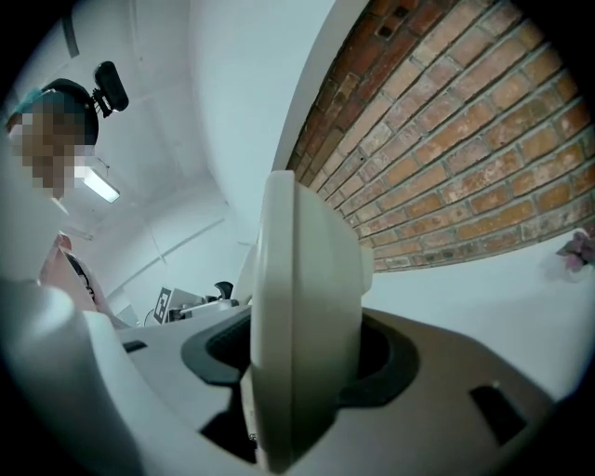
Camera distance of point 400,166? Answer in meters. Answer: 0.316 m from the camera.
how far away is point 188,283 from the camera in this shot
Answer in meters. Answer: Depth: 1.738 m.
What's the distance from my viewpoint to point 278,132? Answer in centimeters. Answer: It's roughly 41.9 cm from the lens.
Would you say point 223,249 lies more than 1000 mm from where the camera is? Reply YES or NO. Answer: YES.
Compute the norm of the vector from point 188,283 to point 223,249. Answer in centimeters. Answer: Around 75.3 cm.
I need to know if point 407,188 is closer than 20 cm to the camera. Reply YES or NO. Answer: NO.
